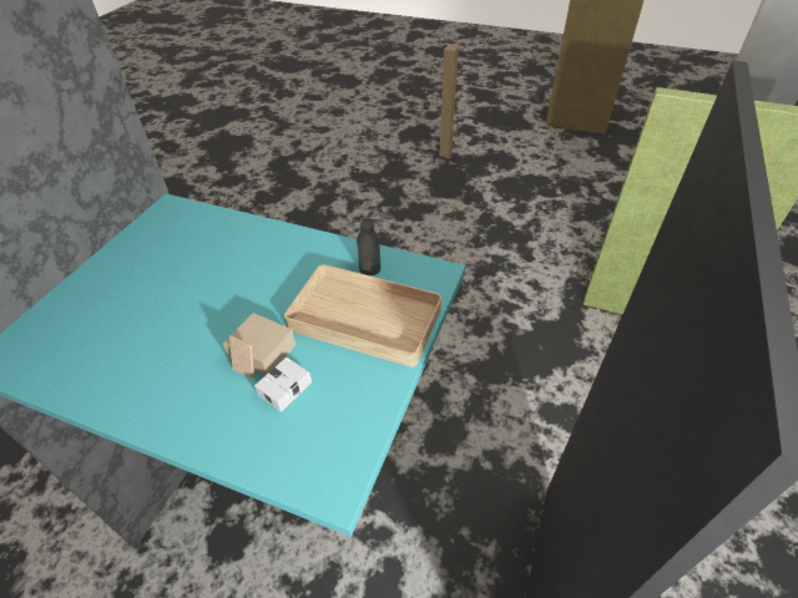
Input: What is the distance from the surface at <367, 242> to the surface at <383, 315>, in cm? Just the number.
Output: 16.2
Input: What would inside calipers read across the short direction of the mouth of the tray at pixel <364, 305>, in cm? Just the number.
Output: 16.4
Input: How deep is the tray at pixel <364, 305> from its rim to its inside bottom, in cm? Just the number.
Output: 3.5
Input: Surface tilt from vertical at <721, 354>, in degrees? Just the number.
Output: 0
